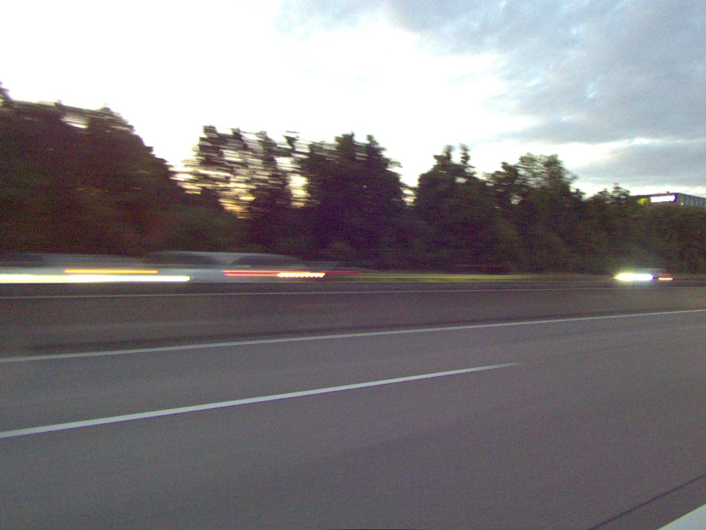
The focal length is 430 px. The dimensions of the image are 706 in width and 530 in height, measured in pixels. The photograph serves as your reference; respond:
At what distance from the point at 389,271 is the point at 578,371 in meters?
28.6

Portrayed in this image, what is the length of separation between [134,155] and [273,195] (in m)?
11.3

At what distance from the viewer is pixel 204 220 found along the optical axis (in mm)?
33345

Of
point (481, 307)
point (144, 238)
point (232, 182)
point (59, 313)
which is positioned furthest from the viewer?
point (232, 182)

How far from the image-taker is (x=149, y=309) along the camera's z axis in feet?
26.8

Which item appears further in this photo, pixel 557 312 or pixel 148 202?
pixel 148 202

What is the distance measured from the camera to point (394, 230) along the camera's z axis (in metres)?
44.4

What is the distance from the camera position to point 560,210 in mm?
59349

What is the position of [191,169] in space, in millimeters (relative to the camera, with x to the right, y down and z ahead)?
(-13303, -7567, 36860)

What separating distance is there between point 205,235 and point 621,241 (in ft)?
192

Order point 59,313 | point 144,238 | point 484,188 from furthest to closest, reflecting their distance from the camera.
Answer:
point 484,188, point 144,238, point 59,313

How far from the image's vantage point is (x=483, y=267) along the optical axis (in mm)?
45442

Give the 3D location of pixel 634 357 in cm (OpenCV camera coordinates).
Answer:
(484, 151, 717)

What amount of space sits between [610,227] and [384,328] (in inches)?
2569

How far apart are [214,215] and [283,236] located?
6212 millimetres

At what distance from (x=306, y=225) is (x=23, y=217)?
19.7 m

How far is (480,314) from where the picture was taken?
11828 mm

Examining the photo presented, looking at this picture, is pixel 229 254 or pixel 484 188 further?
pixel 484 188

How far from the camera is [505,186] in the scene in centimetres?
5383

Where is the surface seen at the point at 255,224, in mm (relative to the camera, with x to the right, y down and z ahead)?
(-8629, -3505, 39298)

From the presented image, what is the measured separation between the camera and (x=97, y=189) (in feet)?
105

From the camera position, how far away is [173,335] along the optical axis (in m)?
8.21

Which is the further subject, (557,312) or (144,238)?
(144,238)
